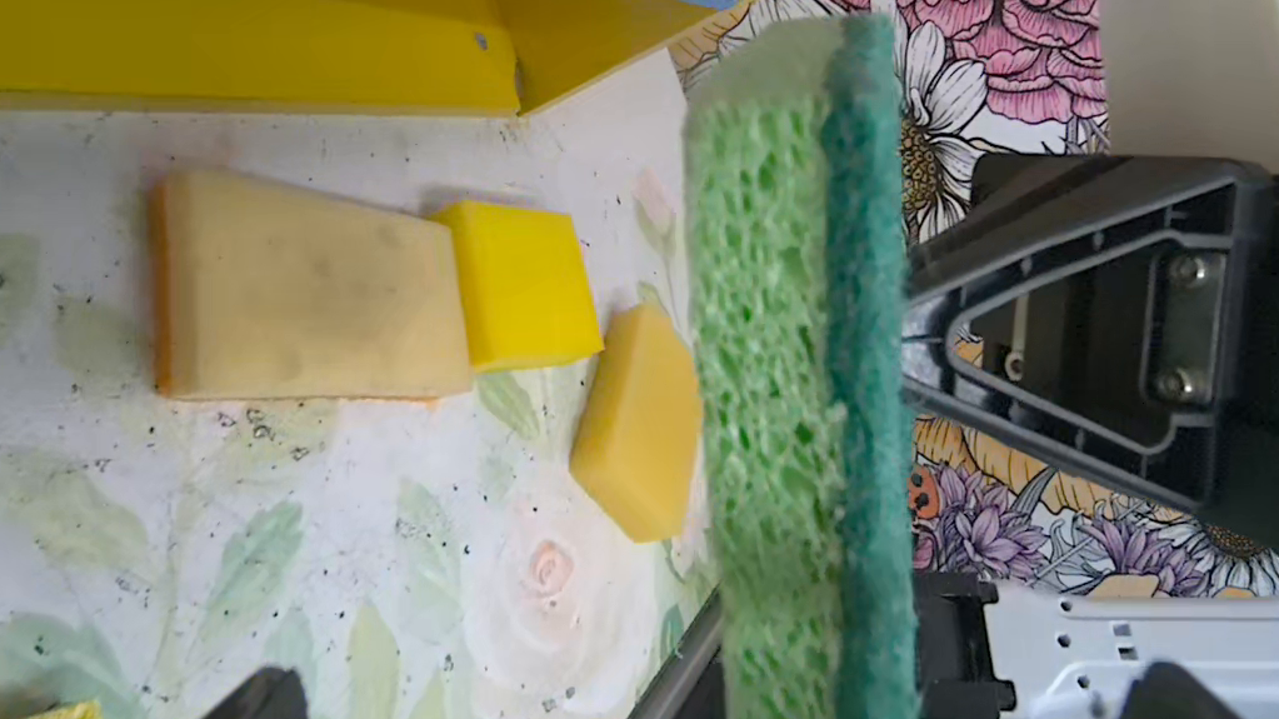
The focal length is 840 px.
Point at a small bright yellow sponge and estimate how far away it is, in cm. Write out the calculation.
Location: (530, 311)
Endpoints: (499, 204), (542, 367)
Size in the image = sqrt((542 - 499)**2 + (367 - 204)**2) = 169 px
True size ~ 7.4 cm
Depth = focal length * true size / size in the image = 840 * 7.4 / 169 = 36.8 cm
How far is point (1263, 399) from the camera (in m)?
0.167
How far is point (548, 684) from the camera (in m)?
0.367
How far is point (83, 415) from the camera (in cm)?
24.1
